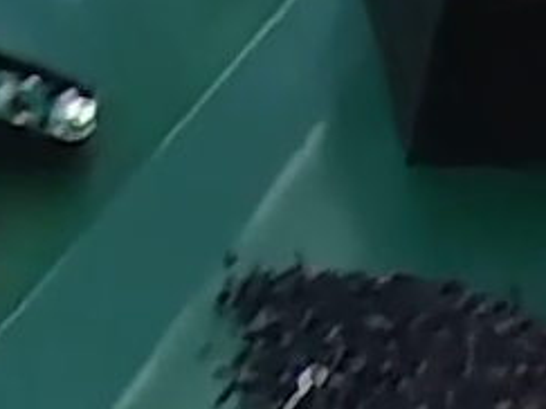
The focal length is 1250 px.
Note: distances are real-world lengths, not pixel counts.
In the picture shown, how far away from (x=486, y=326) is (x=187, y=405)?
0.103 metres

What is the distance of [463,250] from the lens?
561 mm

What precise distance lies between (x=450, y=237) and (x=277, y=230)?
7.9 centimetres

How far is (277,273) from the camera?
446 mm

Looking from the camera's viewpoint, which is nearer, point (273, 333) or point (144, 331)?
point (273, 333)

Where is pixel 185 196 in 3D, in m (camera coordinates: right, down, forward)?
(-0.041, -0.004, 0.589)

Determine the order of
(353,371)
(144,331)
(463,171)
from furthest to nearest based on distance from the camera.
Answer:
(144,331)
(463,171)
(353,371)

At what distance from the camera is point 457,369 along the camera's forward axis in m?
0.405

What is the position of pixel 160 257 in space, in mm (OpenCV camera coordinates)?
(-56, 26, 623)

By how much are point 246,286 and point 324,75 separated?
6.73 inches

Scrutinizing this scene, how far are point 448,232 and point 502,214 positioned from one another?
0.026 meters

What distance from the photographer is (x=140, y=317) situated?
2.139 ft

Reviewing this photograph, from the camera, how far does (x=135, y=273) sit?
2.070 ft

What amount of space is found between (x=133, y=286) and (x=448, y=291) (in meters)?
0.239

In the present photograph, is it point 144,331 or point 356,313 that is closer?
point 356,313

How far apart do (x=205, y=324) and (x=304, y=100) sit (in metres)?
0.171

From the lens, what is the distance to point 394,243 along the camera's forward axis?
55.7 centimetres

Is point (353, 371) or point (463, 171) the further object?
point (463, 171)

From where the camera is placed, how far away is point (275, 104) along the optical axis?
22.07 inches

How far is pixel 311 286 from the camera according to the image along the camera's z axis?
0.442 metres

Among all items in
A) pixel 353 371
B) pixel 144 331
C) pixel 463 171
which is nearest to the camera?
pixel 353 371

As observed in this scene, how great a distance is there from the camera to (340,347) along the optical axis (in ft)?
1.356

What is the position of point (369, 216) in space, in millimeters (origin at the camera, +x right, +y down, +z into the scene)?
(43, 5, 553)
